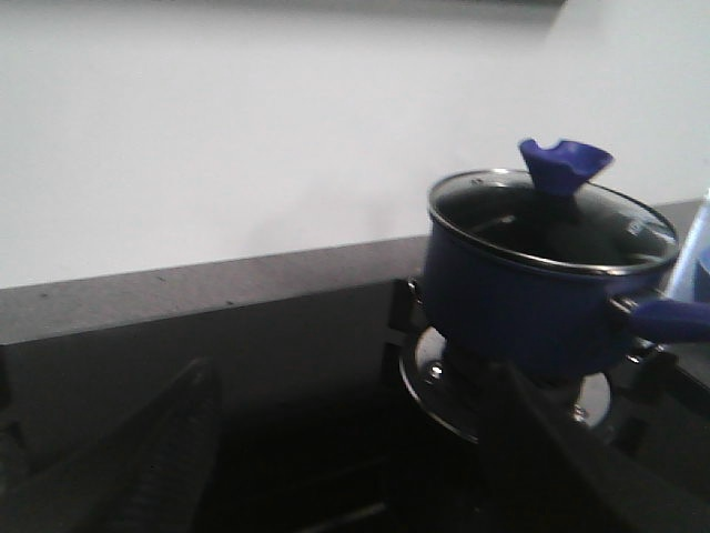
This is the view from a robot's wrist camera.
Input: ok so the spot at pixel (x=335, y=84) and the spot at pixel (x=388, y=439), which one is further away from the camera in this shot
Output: The spot at pixel (x=335, y=84).
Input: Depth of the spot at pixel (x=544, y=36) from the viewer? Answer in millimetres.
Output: About 636 millimeters.
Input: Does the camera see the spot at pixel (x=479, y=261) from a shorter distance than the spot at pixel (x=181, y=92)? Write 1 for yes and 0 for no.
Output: 1
